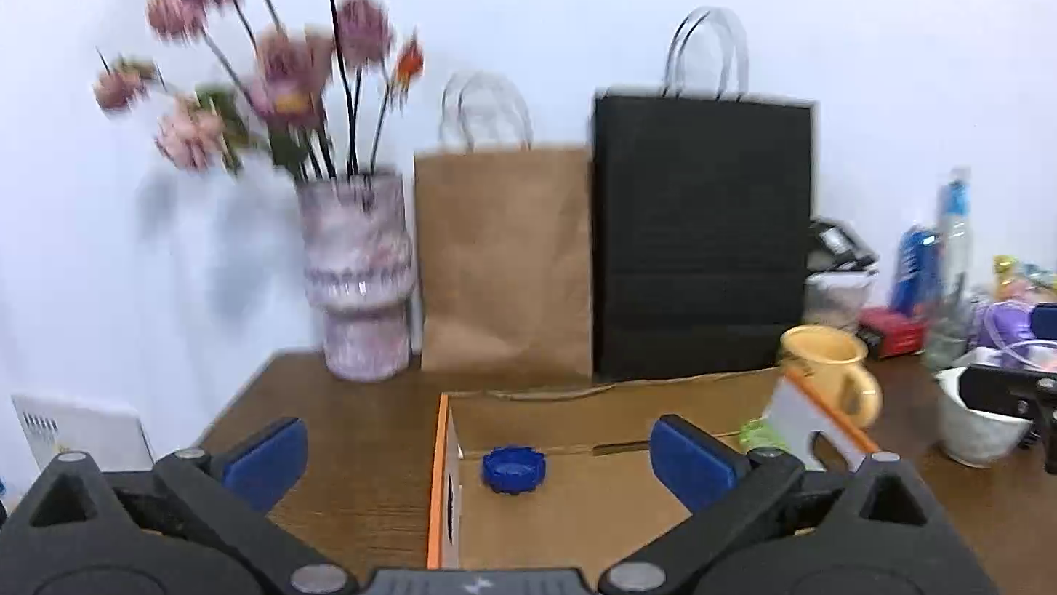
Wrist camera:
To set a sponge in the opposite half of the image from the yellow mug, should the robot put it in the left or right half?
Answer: Left
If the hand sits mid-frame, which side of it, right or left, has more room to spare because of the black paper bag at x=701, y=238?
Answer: Left
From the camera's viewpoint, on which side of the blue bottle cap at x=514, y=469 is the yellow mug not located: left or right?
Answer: Left
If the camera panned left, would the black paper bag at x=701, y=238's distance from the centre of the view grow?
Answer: Yes
